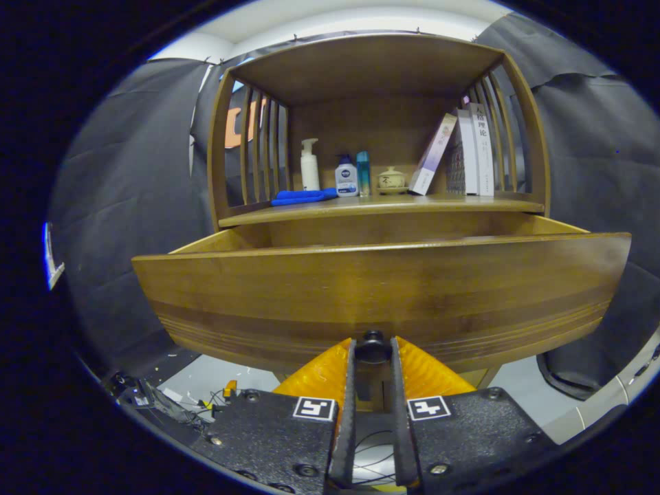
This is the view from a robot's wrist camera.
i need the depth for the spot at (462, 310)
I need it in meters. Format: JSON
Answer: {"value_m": 0.133}
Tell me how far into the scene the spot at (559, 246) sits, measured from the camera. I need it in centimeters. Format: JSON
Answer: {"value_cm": 10.2}
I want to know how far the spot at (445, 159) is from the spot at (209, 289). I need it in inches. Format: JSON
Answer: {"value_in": 25.4}
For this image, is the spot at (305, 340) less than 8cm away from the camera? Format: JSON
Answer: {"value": false}
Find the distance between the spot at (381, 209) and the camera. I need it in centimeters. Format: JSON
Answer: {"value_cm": 29.5}
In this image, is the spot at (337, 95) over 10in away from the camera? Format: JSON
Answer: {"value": true}
